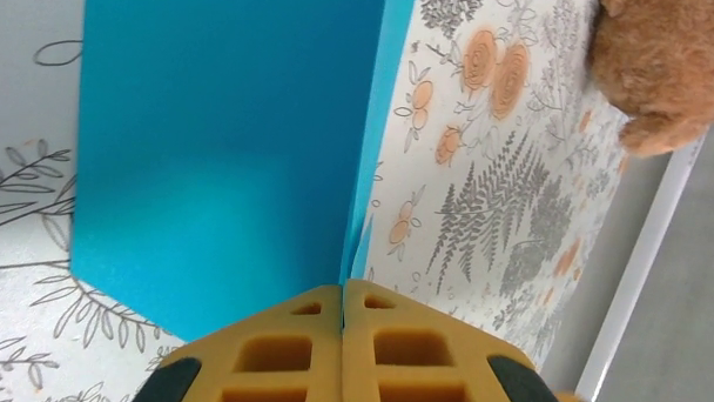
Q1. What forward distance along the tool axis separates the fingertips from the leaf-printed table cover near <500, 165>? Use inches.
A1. Around 6.3 in

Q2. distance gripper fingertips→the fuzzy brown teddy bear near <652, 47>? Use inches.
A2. Around 10.6 in

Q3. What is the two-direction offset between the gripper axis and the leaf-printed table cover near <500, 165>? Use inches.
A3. Right: 3.6 in, down: 2.3 in

